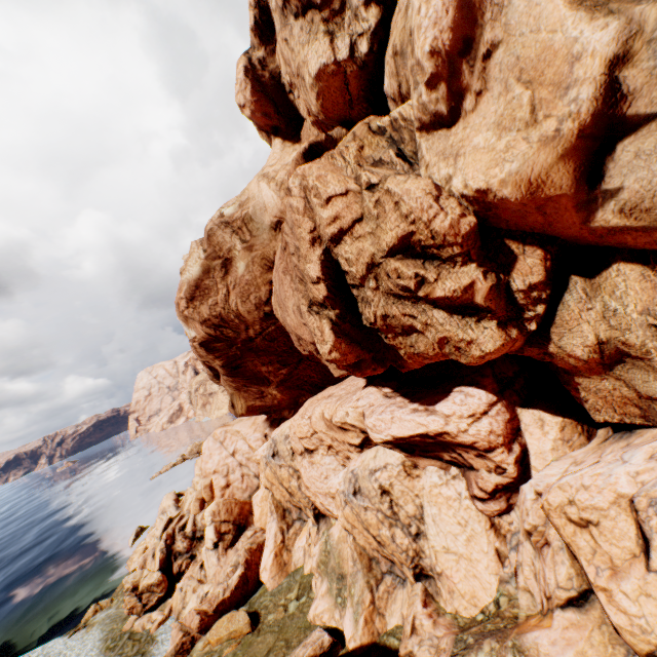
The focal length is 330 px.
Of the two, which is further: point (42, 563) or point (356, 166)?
point (42, 563)

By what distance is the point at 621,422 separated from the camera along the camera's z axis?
10023 mm

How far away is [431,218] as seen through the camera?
7887 mm

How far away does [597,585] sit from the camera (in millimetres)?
7203

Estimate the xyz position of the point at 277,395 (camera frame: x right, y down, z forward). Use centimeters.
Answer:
(-396, 524, 2559)

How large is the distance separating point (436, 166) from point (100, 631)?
40.3m

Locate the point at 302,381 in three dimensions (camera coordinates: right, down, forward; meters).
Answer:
(-2.01, 4.06, 25.25)

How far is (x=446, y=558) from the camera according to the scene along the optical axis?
48.6ft

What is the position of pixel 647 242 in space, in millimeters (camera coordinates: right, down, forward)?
(6591, -1773, 6793)

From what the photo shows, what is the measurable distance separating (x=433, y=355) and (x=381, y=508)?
9539 mm

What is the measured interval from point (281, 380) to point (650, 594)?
20.9 m

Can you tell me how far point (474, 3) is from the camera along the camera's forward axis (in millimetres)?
6512

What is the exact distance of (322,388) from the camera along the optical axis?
84.4ft

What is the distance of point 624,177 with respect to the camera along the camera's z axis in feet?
20.0

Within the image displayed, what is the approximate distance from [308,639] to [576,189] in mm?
22593

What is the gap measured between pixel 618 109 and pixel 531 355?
7.35 m

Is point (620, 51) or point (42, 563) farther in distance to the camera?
point (42, 563)

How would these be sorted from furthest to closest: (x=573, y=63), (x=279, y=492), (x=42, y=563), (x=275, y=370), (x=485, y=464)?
(x=42, y=563), (x=279, y=492), (x=275, y=370), (x=485, y=464), (x=573, y=63)

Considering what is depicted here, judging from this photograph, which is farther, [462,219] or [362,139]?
[362,139]

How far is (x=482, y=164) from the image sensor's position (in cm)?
707

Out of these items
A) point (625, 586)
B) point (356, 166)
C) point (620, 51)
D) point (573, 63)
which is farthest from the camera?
point (356, 166)

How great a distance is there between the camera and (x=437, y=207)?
25.5ft

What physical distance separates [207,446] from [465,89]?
118ft
